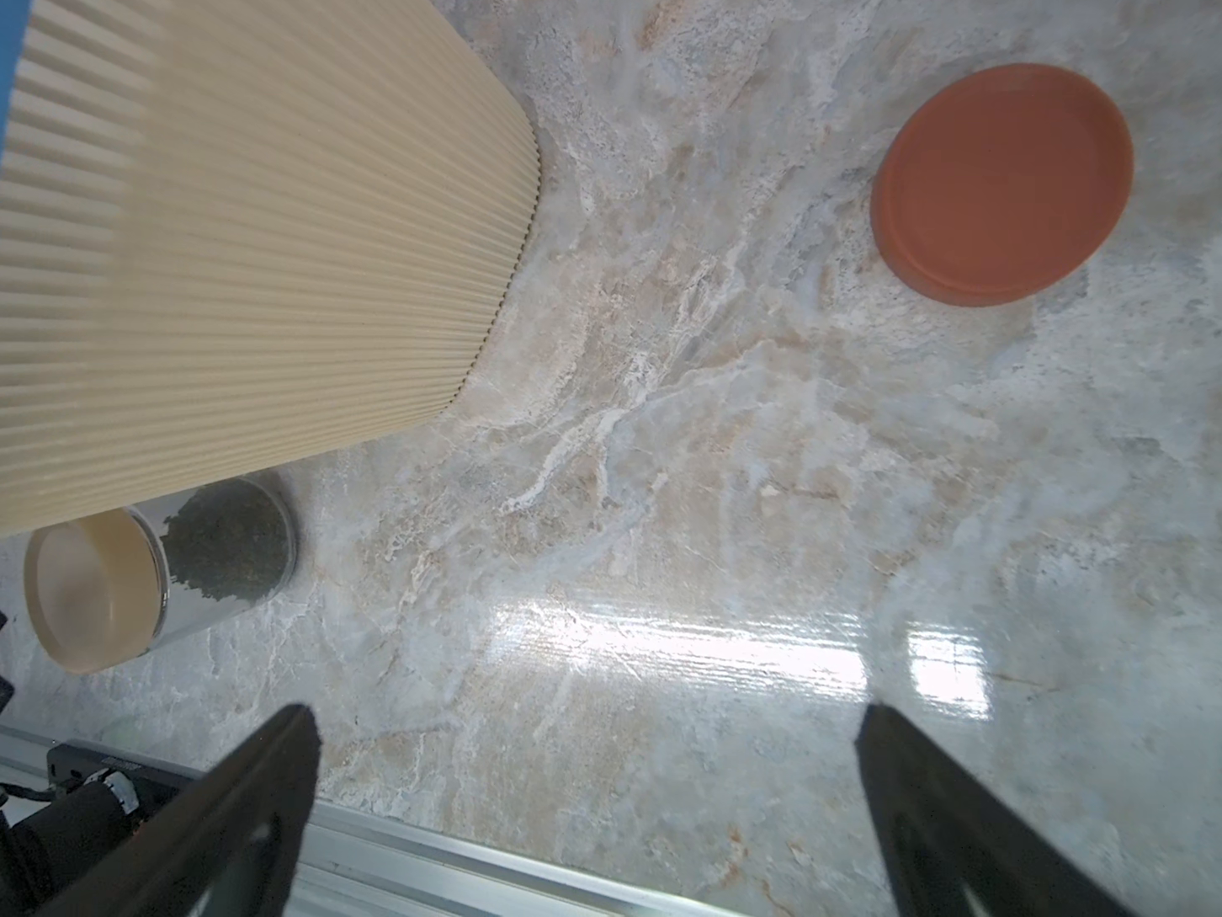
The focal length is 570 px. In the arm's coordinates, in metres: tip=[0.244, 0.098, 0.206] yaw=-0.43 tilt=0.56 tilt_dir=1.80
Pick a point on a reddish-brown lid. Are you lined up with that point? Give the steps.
Reddish-brown lid: pixel (1010, 164)
Going straight down, the gripper lands at: (742, 513)
Error right in the image ~ 0.100 m
Error up in the image ~ 0.136 m
Image right, in the arm's axes = (cos(yaw), sin(yaw)) = (cos(-0.43), sin(-0.43)) = (0.909, -0.417)
Image up, in the arm's axes = (-sin(yaw), cos(yaw)) = (0.417, 0.909)
Move = error right * image right + error up * image up = 0.100 * (0.909, -0.417) + 0.136 * (0.417, 0.909) = (0.148, 0.082) m
New position = tip + move = (0.244, 0.098) + (0.148, 0.082) = (0.392, 0.180) m
Length of the move = sqrt(0.148**2 + 0.082**2) = 0.169 m
Lined up (within 0.02 m)? 0.169 >= 0.02, so no
